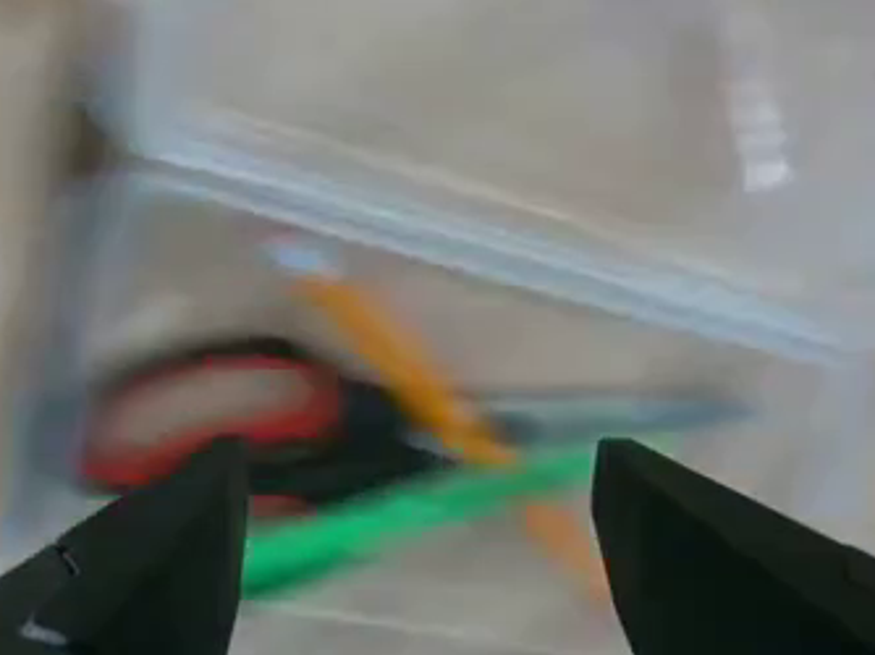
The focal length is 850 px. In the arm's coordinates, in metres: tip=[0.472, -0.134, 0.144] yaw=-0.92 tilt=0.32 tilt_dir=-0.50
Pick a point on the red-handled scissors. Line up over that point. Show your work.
Red-handled scissors: at (208, 415)
Spot straight below the gripper: (249, 299)
Gap right in the picture ~ -0.012 m
Gap up in the picture ~ -0.031 m
Picture right, in the arm's axes = (cos(yaw), sin(yaw)) = (cos(-0.92), sin(-0.92)) = (0.606, -0.796)
Picture up, in the arm's axes = (-sin(yaw), cos(yaw)) = (0.796, 0.606)
Move = gap right * picture right + gap up * picture up = -0.012 * (0.606, -0.796) + (-0.031) * (0.796, 0.606) = (-0.032, -0.009) m
Target = tip + move = (0.472, -0.134) + (-0.032, -0.009) = (0.440, -0.143) m
Distance to move = sqrt((-0.032)**2 + (-0.009)**2) = 0.033 m
Lined up to begin with (within 0.02 m)? 0.033 >= 0.02, so no
